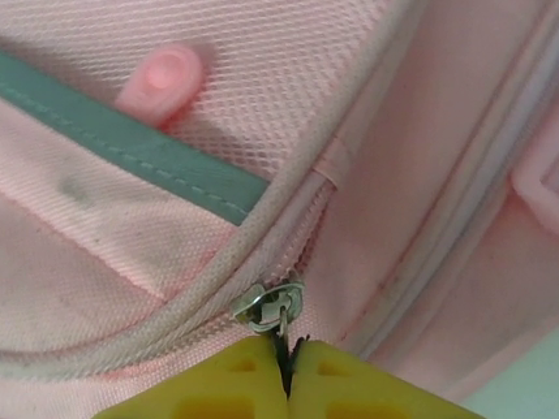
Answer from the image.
**What's the spatial distance between the spot at [228, 5] and the spot at [239, 178]?
a: 0.04 m b: 0.02 m**
a

**please estimate depth for the metal slider at [267, 306]
a: 0.09 m b: 0.20 m c: 0.04 m d: 0.43 m**
a

**Using depth, how far is the metal slider at [267, 306] from the spot at [421, 150]?
a: 0.05 m b: 0.10 m**
a

**Can you tell how far the spot at [239, 178] is from the camera?
a: 0.06 m b: 0.09 m**
b

**What distance separates the spot at [228, 5] from the camera?
a: 0.06 m b: 0.10 m**
b

**What's the depth to the spot at [146, 375]?
a: 0.10 m b: 0.22 m c: 0.05 m**
a

**The spot at [421, 150] — depth?
a: 0.22 m b: 0.03 m c: 0.11 m d: 0.06 m**
c

**How far from the spot at [216, 158] is the spot at [258, 249]? In m, please. No need to be exact.**
0.02 m

